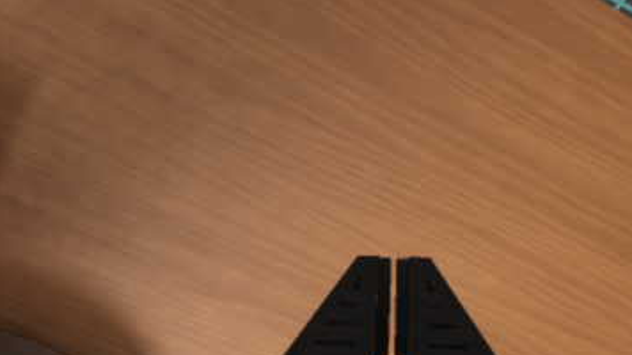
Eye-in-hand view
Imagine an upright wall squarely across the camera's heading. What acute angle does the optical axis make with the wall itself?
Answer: 33 degrees
